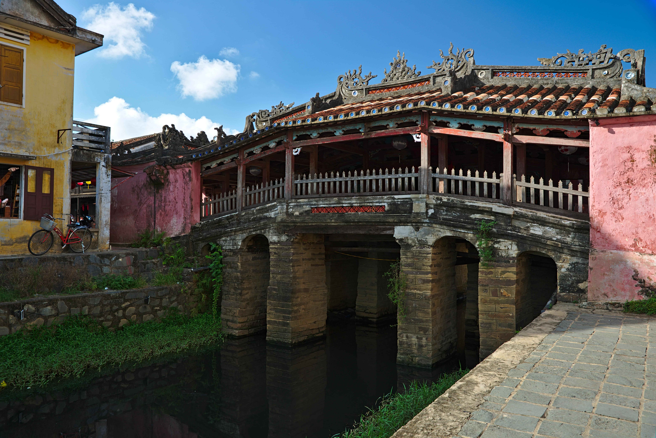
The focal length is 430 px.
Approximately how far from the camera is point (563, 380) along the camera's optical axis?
14.8 ft

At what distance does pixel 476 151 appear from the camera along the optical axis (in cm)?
1244

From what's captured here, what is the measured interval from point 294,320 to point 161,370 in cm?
344

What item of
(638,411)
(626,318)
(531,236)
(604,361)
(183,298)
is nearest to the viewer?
(638,411)

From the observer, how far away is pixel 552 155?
1132 cm

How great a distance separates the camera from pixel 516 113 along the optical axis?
8.30m

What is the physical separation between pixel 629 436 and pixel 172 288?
11.6 m

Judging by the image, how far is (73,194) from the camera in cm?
1958

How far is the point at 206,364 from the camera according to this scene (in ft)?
35.2

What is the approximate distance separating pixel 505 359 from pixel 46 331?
971 cm

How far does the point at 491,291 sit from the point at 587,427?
17.5 ft

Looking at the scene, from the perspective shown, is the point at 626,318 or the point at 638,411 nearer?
the point at 638,411

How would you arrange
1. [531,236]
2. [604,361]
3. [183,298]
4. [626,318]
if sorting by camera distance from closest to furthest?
[604,361] < [626,318] < [531,236] < [183,298]

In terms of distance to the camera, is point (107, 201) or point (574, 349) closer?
point (574, 349)

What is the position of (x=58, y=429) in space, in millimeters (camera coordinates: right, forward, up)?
(-4547, 7309, -3558)

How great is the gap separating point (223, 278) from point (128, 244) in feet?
15.8

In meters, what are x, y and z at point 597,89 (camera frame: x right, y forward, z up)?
(6.07, 9.75, 2.91)

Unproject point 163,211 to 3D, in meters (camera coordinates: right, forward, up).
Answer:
(-5.87, 15.46, 0.27)

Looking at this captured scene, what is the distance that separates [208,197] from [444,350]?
10.3m

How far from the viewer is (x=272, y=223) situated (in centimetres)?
1166

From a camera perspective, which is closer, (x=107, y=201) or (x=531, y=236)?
(x=531, y=236)

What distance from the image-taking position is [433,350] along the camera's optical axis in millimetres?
9469

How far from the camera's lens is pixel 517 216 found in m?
8.48
